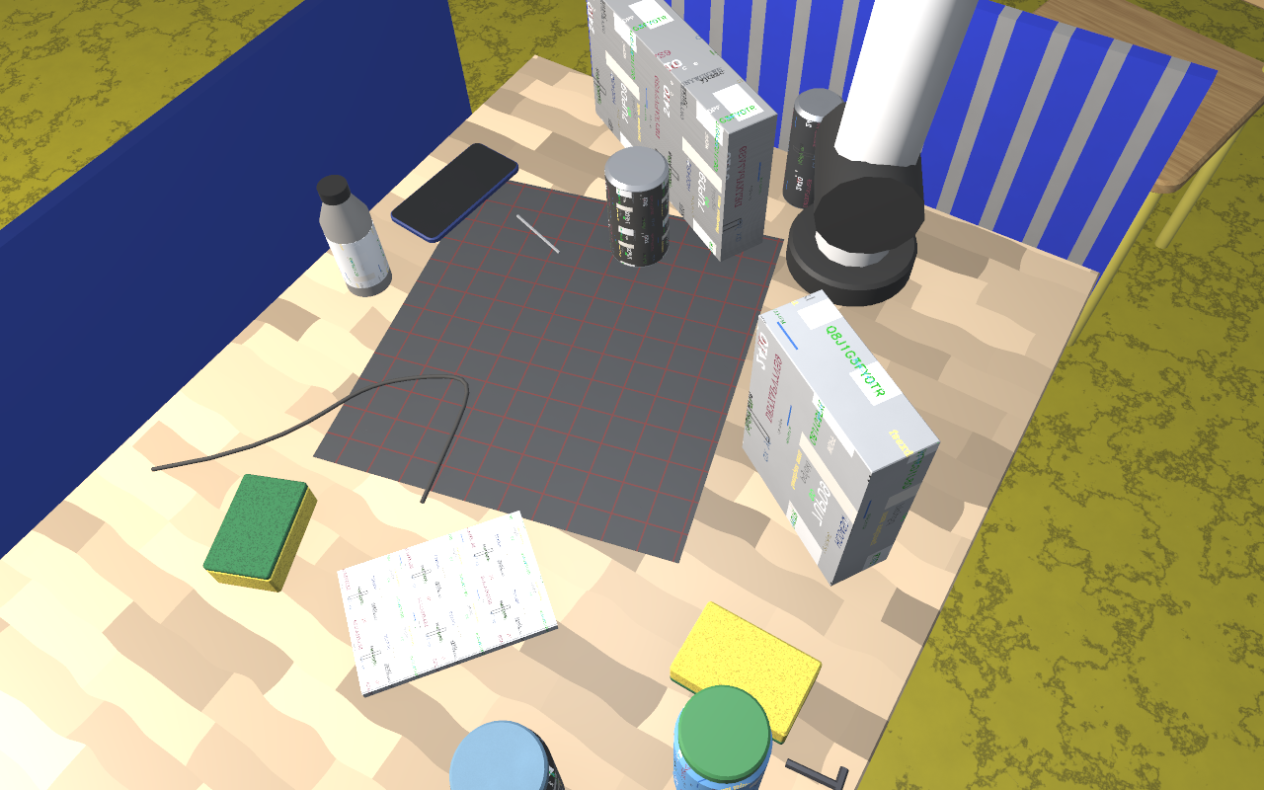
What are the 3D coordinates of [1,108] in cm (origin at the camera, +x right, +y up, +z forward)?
(-166.8, 75.9, 250.6)

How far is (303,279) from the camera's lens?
1.057 metres

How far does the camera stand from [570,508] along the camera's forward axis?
34.95 inches

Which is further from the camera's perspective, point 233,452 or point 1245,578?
point 1245,578

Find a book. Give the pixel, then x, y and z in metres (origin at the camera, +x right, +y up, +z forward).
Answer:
(443, 602), at (-0.165, -0.182, 0.829)

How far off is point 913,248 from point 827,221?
0.139 metres

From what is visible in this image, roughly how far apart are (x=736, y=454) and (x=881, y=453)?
0.253 meters

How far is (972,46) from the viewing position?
1.069 metres

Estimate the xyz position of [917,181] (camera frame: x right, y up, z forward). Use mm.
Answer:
(269, 201, 892)

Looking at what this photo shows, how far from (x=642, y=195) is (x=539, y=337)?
183 mm

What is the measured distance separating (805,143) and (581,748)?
2.120ft

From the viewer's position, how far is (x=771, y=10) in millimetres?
1180

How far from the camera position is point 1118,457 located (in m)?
1.816

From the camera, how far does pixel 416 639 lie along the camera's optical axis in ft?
2.662

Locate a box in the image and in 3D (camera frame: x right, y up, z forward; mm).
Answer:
(685, 118), at (55, 283, 969)

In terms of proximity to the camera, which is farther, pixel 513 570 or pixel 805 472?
pixel 513 570

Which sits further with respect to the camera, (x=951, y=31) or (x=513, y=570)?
(x=513, y=570)

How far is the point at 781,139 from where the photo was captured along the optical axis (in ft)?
4.357

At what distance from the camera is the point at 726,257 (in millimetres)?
1049
